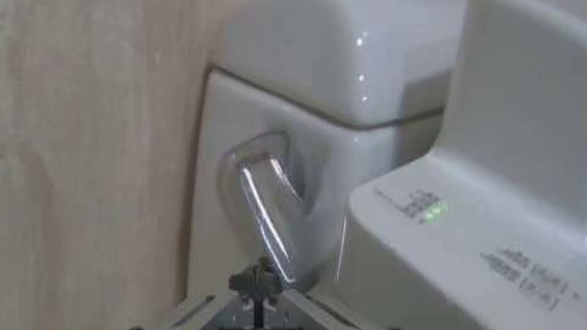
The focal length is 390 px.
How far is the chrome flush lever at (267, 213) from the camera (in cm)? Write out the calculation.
Actual span ≈ 5.0 cm
Opposite edges: (232, 223), (305, 204)
Apparent span = √((305 − 232)² + (223 − 204)²) = 75 px
Distance = focal length × actual span ÷ apparent span = 390 × 5.0 ÷ 75 = 26.0 cm
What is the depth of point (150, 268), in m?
0.390
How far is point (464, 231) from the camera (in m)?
0.176
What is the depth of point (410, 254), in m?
0.160
